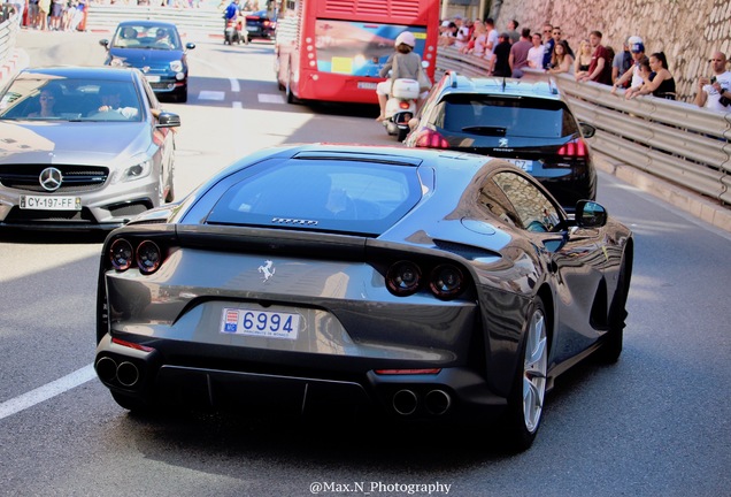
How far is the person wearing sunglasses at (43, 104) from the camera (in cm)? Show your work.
Edge pixels: (41, 91), (41, 119)
Physical size ≈ 26.4 cm
Apparent size = 119 − 91 = 28 px
Focal length ≈ 1350 px
Distance from the camera = focal length × physical size / apparent size = 1350 × 26.4 / 28 = 1272.9 cm
